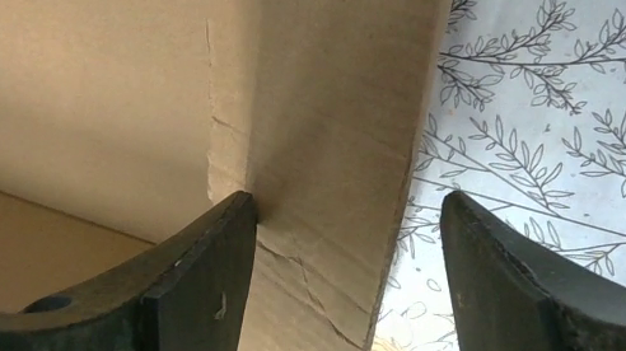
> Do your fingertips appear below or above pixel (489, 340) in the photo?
In the photo, the fingertips are above pixel (489, 340).
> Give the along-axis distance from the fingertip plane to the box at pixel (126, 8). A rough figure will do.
Looks like 3 in.
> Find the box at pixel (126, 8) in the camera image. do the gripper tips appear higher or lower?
In the camera image, the gripper tips appear lower than the box at pixel (126, 8).
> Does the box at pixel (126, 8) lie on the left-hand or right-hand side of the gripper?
Looks like left.
